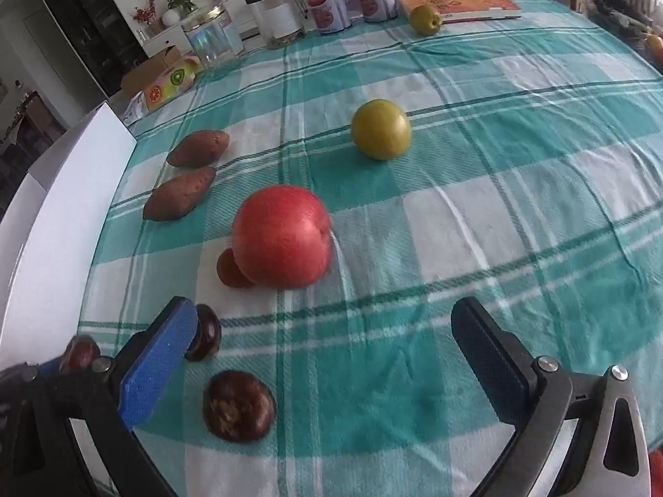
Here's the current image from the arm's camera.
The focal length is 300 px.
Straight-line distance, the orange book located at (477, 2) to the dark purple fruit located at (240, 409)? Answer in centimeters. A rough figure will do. 62 cm
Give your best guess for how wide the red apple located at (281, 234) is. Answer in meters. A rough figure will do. 0.06 m
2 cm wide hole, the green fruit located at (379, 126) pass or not No
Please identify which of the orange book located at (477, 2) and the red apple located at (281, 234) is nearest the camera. The red apple
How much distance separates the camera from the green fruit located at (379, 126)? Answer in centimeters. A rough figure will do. 23 cm
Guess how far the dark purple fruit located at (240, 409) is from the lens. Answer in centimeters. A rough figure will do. 14 cm
